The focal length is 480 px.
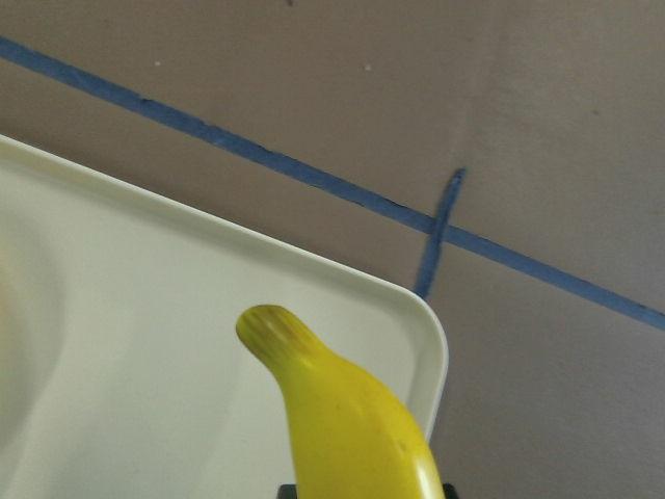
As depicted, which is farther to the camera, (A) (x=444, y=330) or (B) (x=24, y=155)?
(A) (x=444, y=330)

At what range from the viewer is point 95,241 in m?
0.224

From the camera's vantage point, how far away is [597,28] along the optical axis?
0.309 meters

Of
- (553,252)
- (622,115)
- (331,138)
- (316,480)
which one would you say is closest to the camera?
(316,480)

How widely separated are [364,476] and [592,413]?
0.707ft

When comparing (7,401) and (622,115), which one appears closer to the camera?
(7,401)

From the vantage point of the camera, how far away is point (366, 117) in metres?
0.266

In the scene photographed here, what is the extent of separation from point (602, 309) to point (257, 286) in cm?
20.2

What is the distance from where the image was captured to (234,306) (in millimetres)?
235

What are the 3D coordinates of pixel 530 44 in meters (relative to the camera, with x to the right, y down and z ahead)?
(0.121, -0.128, 0.296)

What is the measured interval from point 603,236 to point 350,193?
0.518ft

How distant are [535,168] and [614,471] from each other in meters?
0.179

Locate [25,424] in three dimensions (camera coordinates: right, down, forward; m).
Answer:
(-0.134, 0.075, 0.209)

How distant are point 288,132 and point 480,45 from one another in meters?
0.131

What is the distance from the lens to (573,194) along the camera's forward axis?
289 millimetres

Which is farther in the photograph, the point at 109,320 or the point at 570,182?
the point at 570,182

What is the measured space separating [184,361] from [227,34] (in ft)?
0.552

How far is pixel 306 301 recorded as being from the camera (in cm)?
24.3

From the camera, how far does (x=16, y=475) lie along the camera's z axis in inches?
8.10

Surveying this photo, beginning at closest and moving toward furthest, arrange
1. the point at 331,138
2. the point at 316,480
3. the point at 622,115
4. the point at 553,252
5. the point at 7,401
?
the point at 316,480 < the point at 7,401 < the point at 331,138 < the point at 553,252 < the point at 622,115

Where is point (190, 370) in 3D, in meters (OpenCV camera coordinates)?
(-0.067, 0.056, 0.227)

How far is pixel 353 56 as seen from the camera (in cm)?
26.8

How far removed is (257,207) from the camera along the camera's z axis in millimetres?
246
